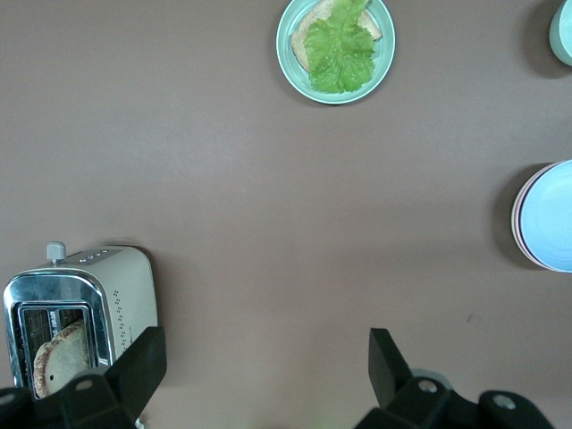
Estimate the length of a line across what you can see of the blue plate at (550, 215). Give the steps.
True size ≈ 16.3 cm
Edges: (545, 172), (545, 265)
Size in pixels = 265 − 172 = 93 px
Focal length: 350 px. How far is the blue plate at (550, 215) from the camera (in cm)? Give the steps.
Depth = focal length × true size / size in pixels = 350 × 16.3 / 93 = 61.3 cm
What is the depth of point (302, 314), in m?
0.673
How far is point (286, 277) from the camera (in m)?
0.664
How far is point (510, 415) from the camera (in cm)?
9.0
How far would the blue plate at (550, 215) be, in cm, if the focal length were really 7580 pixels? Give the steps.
Depth = focal length × true size / size in pixels = 7580 × 16.3 / 93 = 1328.5 cm
